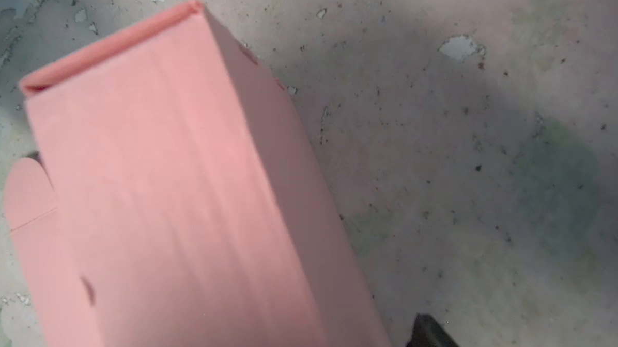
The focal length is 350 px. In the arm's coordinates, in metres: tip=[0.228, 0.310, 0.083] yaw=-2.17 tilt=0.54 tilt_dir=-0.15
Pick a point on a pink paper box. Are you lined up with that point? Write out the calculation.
Pink paper box: pixel (244, 337)
Where the gripper would land: (292, 336)
Gap right in the image ~ 0.000 m
Gap up in the image ~ 0.017 m
Image right, in the arm's axes = (cos(yaw), sin(yaw)) = (cos(-2.17), sin(-2.17)) = (-0.564, -0.826)
Image up, in the arm's axes = (-sin(yaw), cos(yaw)) = (0.826, -0.564)
Move = gap right * image right + gap up * image up = 0.000 * (-0.564, -0.826) + 0.017 * (0.826, -0.564) = (0.014, -0.010) m
New position = tip + move = (0.228, 0.310) + (0.014, -0.010) = (0.242, 0.300) m
Length of the move = sqrt(0.014**2 + (-0.010)**2) = 0.017 m
Lined up (within 0.02 m)? 0.017 < 0.02, so yes
